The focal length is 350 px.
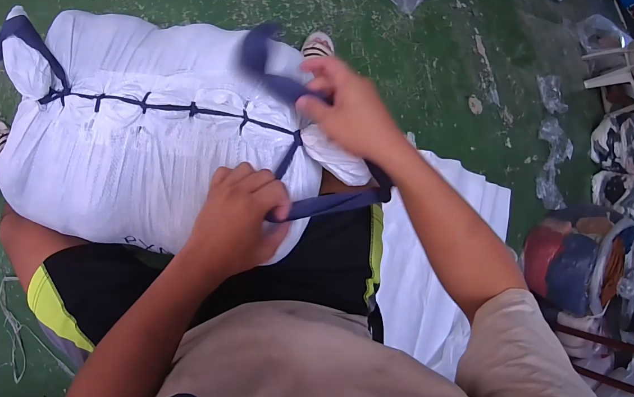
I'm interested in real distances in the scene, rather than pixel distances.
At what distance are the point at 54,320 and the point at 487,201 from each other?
134.5cm

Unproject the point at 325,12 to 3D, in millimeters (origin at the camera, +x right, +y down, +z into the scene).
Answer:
(42, -648, 1087)

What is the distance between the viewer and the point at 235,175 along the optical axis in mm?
353

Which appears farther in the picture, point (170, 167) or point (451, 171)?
point (451, 171)

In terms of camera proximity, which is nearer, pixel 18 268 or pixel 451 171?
pixel 18 268

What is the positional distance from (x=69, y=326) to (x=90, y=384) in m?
0.164

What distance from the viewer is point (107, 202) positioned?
1.137ft

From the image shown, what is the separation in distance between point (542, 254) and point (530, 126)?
0.646 meters

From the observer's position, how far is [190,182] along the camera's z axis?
0.377 meters

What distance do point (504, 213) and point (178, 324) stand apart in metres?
1.329

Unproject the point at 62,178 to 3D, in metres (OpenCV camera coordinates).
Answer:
(-0.296, -0.019, 0.324)

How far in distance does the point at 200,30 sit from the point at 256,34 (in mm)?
107

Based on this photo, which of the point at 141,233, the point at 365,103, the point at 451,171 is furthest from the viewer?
the point at 451,171

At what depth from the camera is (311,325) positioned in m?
0.354

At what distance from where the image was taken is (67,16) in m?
0.335

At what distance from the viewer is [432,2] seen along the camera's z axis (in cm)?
128.7

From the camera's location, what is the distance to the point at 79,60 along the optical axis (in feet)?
1.121

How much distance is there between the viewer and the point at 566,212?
159.6 cm

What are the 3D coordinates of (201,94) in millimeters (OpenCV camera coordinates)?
(-136, -124, 383)

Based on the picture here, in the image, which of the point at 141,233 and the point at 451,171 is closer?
the point at 141,233

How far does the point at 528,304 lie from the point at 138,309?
1.286 ft

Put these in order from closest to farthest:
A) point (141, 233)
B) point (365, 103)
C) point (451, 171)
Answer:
point (365, 103) → point (141, 233) → point (451, 171)

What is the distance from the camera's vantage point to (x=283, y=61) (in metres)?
0.427
